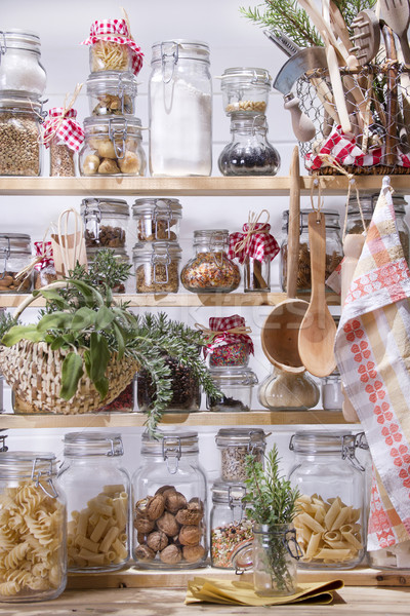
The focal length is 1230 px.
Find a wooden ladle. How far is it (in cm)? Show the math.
Pixel: (289, 308)
Endpoints: (283, 368), (297, 148)
Size in pixels = sqrt((297 - 283)^2 + (368 - 148)^2) = 220 px
True size: about 34.7 cm
Depth = focal length * true size / size in pixels = 1230 * 34.7 / 220 = 194.0 cm
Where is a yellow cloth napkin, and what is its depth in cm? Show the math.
Pixel: (250, 595)
Endpoints: (187, 591), (340, 587)
Size in pixels = sqrt((340 - 187)^2 + (591 - 587)^2) = 153 px
True size: about 22.7 cm
Depth = focal length * true size / size in pixels = 1230 * 22.7 / 153 = 182.5 cm
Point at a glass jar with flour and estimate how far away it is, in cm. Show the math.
Pixel: (180, 109)
Endpoints: (180, 39), (180, 175)
Size in pixels = 175 - 39 = 136 px
True size: about 21.7 cm
Depth = focal length * true size / size in pixels = 1230 * 21.7 / 136 = 196.3 cm
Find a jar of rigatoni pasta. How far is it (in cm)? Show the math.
Pixel: (95, 502)
Endpoints: (91, 432), (99, 571)
Size in pixels = sqrt((99 - 91)^2 + (571 - 432)^2) = 139 px
True size: about 21.9 cm
Depth = focal length * true size / size in pixels = 1230 * 21.9 / 139 = 193.8 cm
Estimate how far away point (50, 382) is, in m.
1.693
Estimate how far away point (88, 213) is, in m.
2.009
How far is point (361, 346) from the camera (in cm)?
186.7
